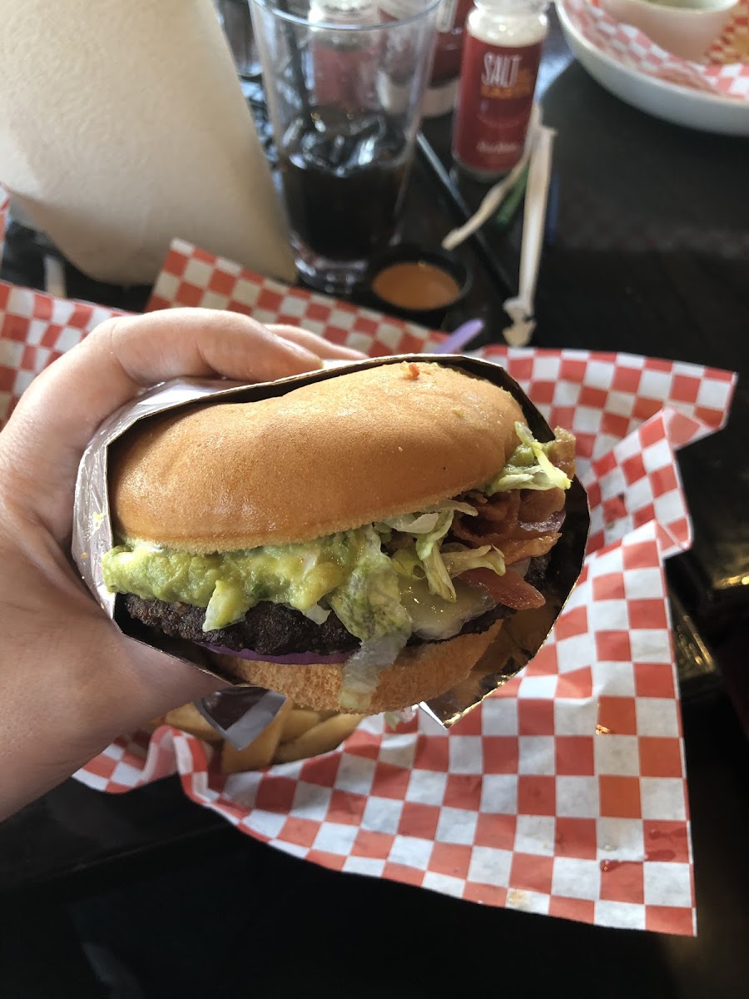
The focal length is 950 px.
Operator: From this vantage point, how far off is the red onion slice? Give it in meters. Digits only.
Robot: 0.25
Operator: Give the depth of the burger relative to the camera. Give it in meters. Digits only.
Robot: 0.23
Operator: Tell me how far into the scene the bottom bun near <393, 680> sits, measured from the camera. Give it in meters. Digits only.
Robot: 0.26
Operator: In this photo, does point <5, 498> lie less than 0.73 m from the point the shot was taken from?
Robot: Yes.
